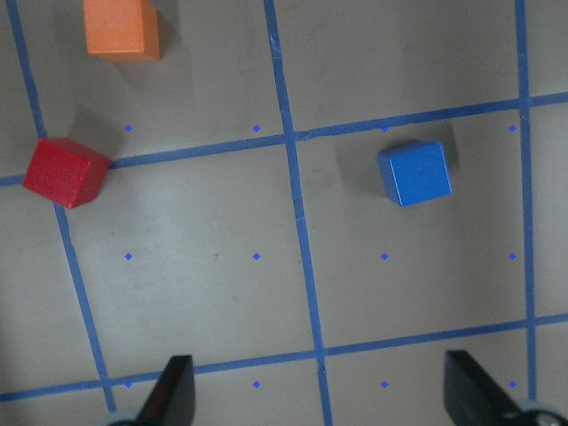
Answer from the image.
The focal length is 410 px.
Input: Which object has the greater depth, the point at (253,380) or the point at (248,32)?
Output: point at (253,380)
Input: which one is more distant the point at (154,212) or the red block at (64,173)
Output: point at (154,212)
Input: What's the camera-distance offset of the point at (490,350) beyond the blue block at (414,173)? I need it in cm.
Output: 9.2
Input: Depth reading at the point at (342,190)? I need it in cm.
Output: 42.8
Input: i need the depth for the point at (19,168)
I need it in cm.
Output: 42.0
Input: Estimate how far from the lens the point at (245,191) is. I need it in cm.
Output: 42.7
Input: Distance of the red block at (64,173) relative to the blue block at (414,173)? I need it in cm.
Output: 32.0
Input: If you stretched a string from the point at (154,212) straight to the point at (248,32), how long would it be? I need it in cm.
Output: 20.5
